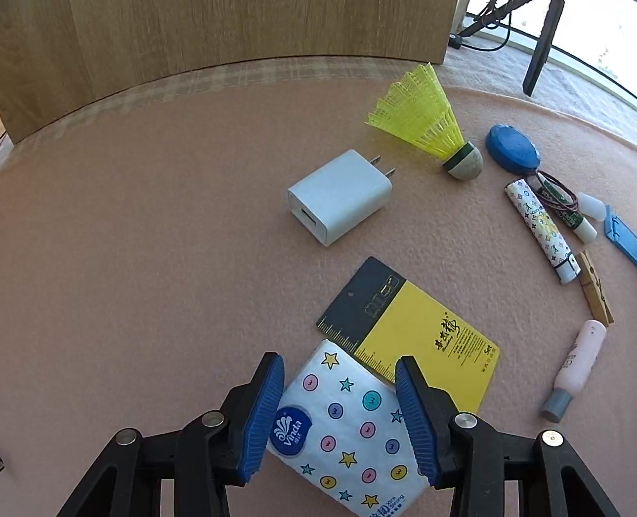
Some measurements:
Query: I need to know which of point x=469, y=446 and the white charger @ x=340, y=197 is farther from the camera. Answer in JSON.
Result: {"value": "white charger @ x=340, y=197"}
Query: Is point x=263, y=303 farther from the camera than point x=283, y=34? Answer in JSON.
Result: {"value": false}
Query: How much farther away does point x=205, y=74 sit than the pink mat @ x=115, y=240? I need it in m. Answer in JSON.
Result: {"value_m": 0.076}
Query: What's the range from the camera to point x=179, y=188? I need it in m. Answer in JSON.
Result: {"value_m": 0.184}
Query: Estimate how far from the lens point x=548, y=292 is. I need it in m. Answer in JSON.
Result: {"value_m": 0.158}
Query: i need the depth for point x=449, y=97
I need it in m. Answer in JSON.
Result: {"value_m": 0.233}
